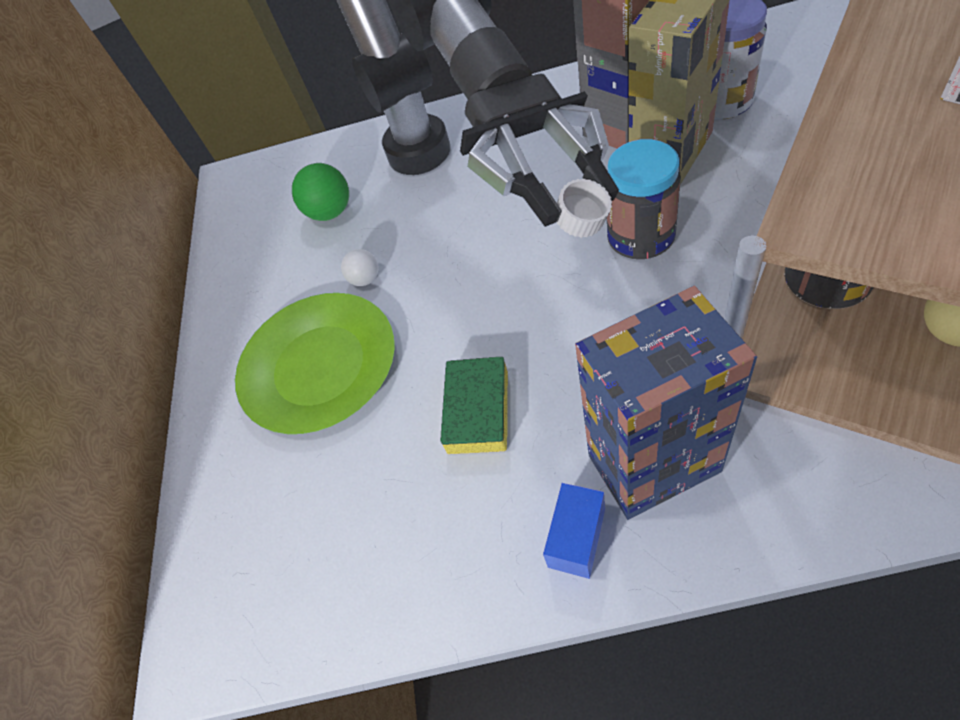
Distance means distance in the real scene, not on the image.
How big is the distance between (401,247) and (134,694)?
1.625 ft

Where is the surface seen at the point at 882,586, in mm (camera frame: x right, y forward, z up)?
(803, 1291, -452)

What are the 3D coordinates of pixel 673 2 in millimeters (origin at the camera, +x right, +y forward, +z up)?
(177, 591, 326)

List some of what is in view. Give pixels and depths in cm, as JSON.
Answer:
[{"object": "cap", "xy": [583, 207], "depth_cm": 48.4}, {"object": "box", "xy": [676, 73], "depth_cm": 59.5}]

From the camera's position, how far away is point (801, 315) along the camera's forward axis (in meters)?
0.577

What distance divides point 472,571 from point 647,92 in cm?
47.4

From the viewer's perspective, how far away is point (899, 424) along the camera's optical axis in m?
0.509

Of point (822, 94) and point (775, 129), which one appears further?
point (775, 129)

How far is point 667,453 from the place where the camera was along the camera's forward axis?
44.4 cm

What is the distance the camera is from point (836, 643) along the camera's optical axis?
1.254 m

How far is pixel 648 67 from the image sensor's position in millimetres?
606

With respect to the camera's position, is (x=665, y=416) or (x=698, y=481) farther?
(x=698, y=481)

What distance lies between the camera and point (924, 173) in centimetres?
42.0

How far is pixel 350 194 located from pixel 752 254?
1.748 feet

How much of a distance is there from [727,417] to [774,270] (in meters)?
0.236

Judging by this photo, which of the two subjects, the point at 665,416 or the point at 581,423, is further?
the point at 581,423

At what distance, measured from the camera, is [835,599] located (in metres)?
1.295

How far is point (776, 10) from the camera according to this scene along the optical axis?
0.841m
